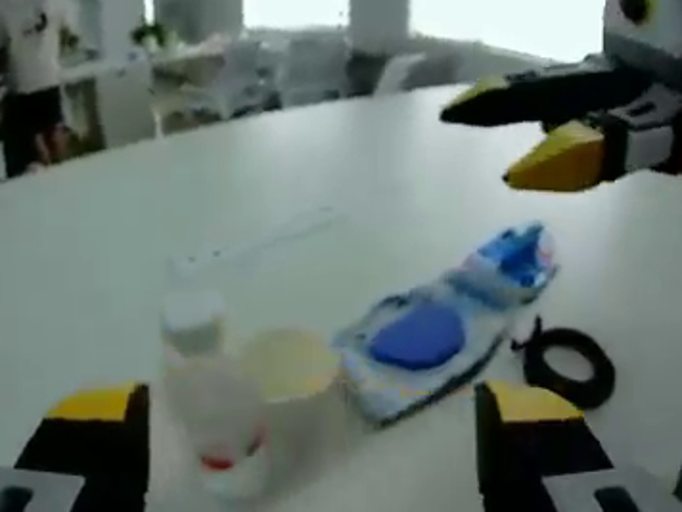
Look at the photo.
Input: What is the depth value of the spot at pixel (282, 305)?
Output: 0.449 metres.
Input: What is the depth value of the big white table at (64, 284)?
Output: 0.438 metres.
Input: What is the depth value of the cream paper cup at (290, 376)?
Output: 0.274 metres.
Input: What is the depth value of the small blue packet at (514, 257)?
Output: 0.486 metres.
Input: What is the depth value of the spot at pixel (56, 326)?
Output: 0.377 metres.
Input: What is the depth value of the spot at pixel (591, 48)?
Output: 1.805 metres.
